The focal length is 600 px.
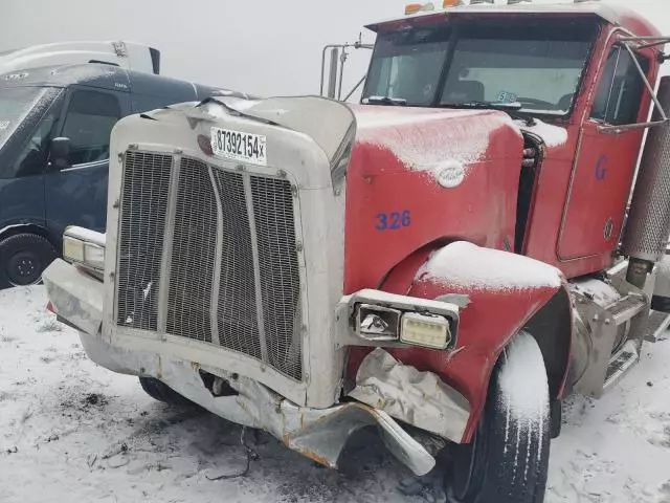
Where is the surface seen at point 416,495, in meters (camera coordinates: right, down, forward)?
(0.41, 1.24, 3.06)

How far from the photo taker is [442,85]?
4020 millimetres

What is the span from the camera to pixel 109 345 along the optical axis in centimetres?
306

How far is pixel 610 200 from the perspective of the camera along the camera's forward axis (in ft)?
14.4

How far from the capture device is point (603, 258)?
4.62 m

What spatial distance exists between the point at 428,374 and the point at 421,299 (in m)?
0.33

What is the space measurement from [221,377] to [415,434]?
36.1 inches

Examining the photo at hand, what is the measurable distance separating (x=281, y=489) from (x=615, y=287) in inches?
122

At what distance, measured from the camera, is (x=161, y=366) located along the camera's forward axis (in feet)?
9.57

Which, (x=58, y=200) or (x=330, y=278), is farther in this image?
(x=58, y=200)

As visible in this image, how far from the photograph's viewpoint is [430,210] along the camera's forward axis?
108 inches

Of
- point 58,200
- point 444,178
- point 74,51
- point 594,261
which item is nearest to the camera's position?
point 444,178

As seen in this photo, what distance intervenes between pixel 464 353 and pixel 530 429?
1.65ft

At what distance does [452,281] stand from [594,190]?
210cm

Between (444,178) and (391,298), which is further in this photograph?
(444,178)

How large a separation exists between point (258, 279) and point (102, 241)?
121cm

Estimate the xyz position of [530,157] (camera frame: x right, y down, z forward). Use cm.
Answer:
(115, -55, 351)

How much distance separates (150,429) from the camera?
3.58 metres

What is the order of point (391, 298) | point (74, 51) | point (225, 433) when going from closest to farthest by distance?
point (391, 298) → point (225, 433) → point (74, 51)

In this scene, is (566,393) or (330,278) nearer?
(330,278)

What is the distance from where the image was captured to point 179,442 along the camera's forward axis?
3.43 m

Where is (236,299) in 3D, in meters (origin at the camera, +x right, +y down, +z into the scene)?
(-0.44, 0.21, 2.68)

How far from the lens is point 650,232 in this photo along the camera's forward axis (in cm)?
467
